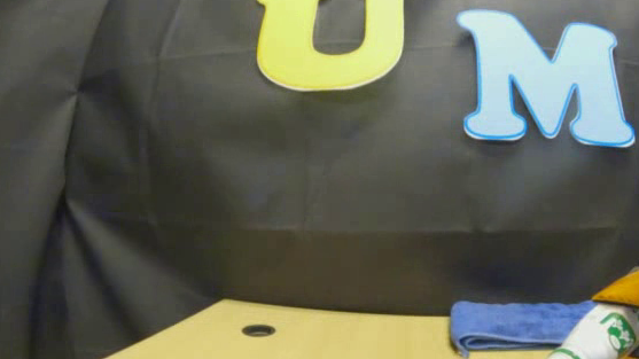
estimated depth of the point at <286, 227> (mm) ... 696
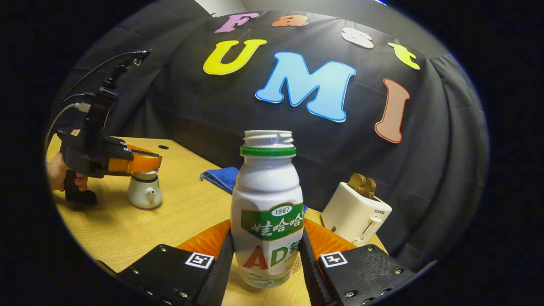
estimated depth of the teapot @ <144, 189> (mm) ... 191
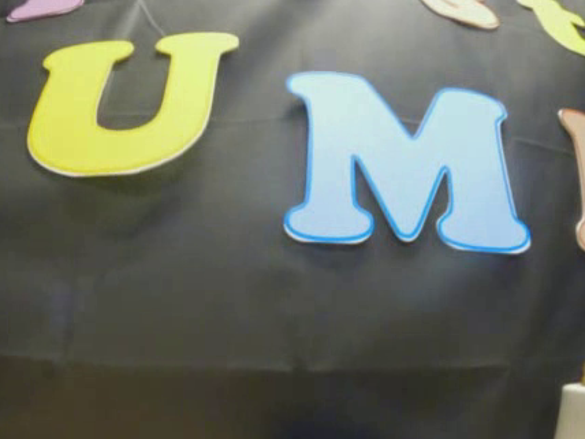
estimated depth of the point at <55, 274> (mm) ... 546
